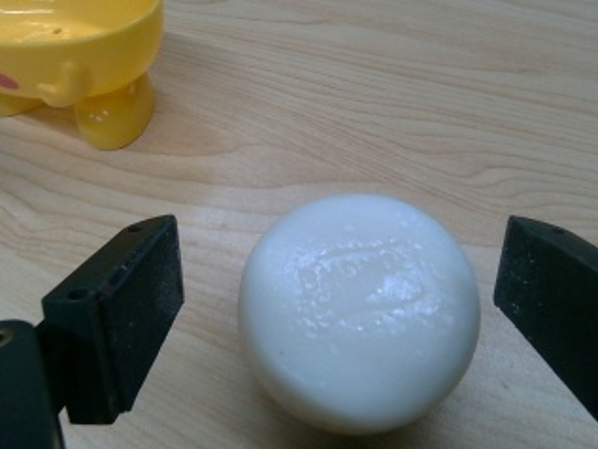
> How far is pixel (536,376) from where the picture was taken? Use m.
About 0.13 metres
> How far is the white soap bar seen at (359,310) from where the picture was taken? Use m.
About 0.10 metres
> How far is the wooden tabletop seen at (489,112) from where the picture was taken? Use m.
About 0.19 metres
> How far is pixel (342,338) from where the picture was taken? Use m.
About 0.10 metres
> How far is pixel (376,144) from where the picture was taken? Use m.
About 0.18 metres
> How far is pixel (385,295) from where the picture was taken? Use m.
About 0.10 metres
